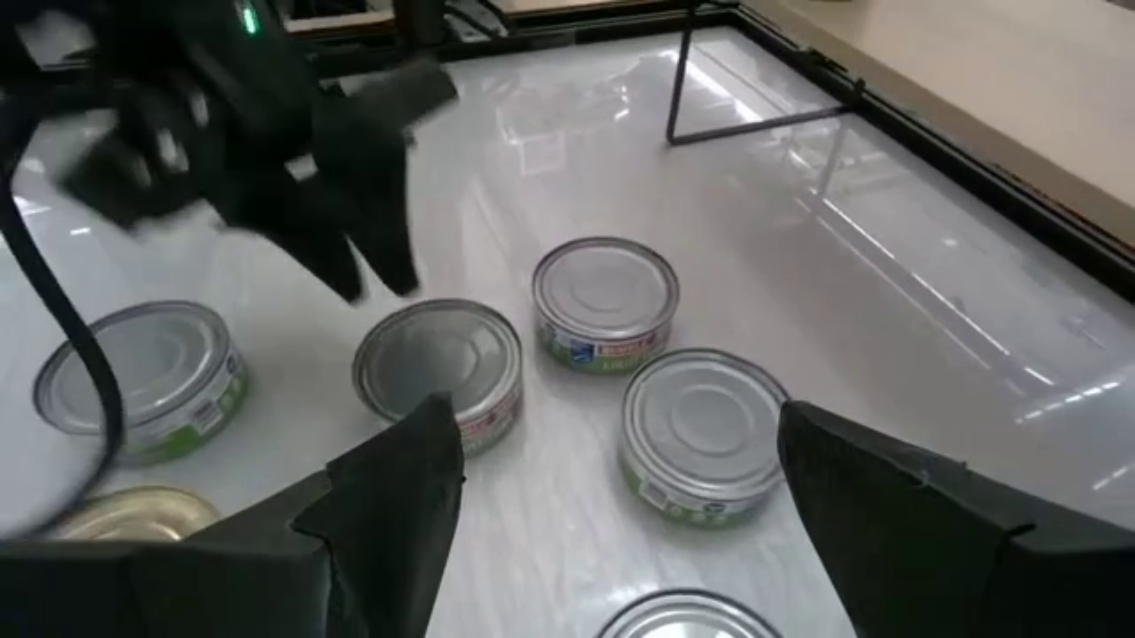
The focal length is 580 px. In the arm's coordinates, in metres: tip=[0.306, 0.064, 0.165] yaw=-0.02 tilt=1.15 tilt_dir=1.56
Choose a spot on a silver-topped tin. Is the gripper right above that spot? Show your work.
Silver-topped tin: pixel (676, 612)
Spot straight below the gripper: below the image
Gap right in the image ≈ 0.031 m
Gap up in the image ≈ 0.022 m
Image right, in the arm's axes = (cos(yaw), sin(yaw)) = (cos(-0.02), sin(-0.02)) = (1.000, -0.020)
Image up, in the arm's axes = (-sin(yaw), cos(yaw)) = (0.020, 1.000)
Move = gap right × image right + gap up × image up = 0.031 × (1.000, -0.020) + 0.022 × (0.020, 1.000) = (0.031, 0.021) m
Target = tip + move = (0.306, 0.064) + (0.031, 0.021) = (0.337, 0.085) m
Length of the move = √(0.031² + 0.021²) = 0.037 m
Lined up (within 0.02 m)? 0.037 ≥ 0.02, so no
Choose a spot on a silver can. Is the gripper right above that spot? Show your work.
Silver can: pixel (444, 346)
Spot straight below the gripper: below the image
Gap right in the image ≈ -0.083 m
Gap up in the image ≈ 0.143 m
Image right, in the arm's axes = (cos(yaw), sin(yaw)) = (cos(-0.02), sin(-0.02)) = (1.000, -0.020)
Image up, in the arm's axes = (-sin(yaw), cos(yaw)) = (0.020, 1.000)
Move = gap right × image right + gap up × image up = -0.083 × (1.000, -0.020) + 0.143 × (0.020, 1.000) = (-0.080, 0.145) m
Target = tip + move = (0.306, 0.064) + (-0.080, 0.145) = (0.226, 0.209) m
Length of the move = √((-0.080)² + 0.145²) = 0.166 m
Lined up (within 0.02 m)? 0.166 ≥ 0.02, so no
